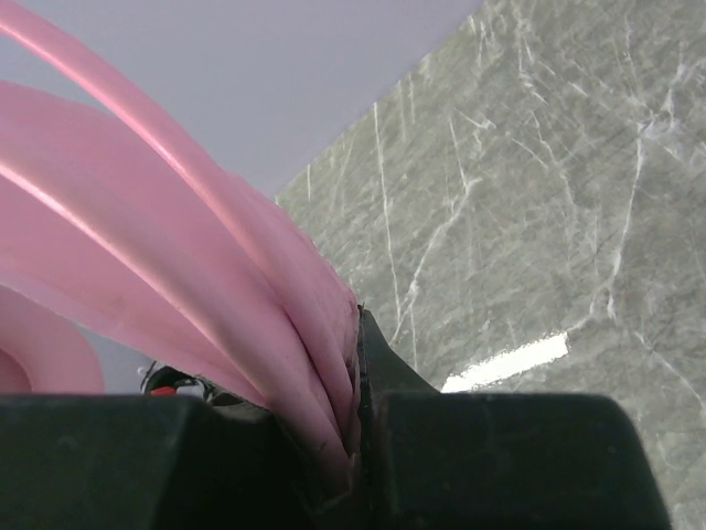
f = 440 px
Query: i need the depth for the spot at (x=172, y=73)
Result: From where the picture was taken, the spot at (x=172, y=73) is about 19.4 in away.
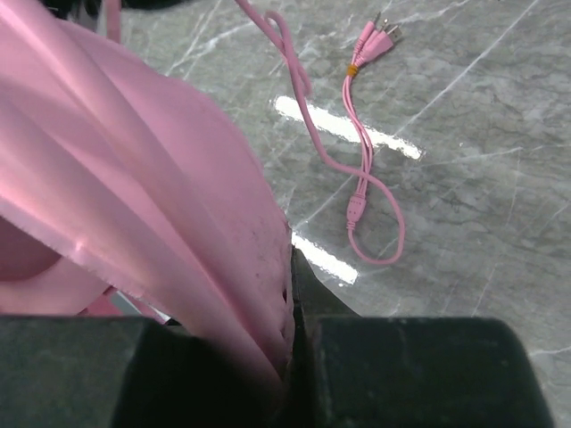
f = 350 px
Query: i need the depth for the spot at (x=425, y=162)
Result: From where the picture was taken, the spot at (x=425, y=162) is about 13.0 in away.
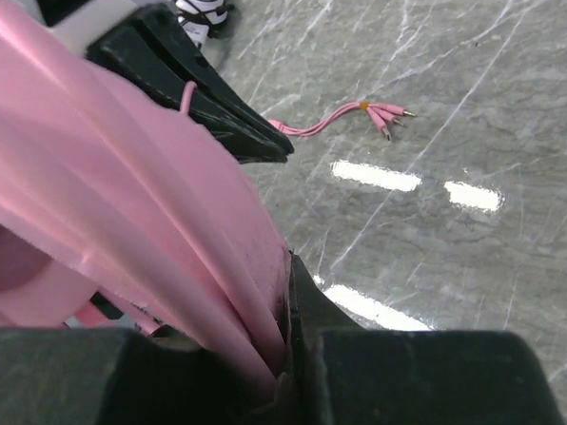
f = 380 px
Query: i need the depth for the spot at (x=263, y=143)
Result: From where the picture was taken, the spot at (x=263, y=143) is about 9.3 in away.
